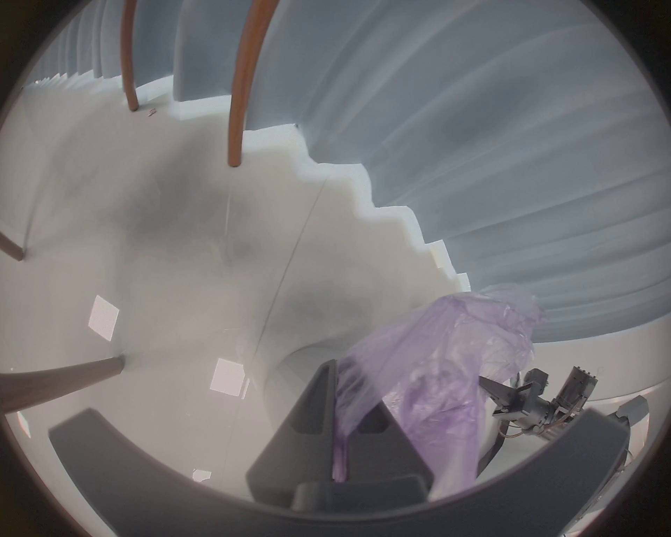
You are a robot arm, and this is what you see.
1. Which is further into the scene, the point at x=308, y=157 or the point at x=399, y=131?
the point at x=308, y=157
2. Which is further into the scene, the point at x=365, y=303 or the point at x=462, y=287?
the point at x=462, y=287
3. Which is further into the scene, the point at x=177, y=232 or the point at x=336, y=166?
the point at x=336, y=166
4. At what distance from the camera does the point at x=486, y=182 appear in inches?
12.8 inches
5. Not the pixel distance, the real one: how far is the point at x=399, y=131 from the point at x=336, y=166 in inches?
7.4 inches
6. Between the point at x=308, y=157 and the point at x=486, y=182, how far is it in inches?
17.3 inches
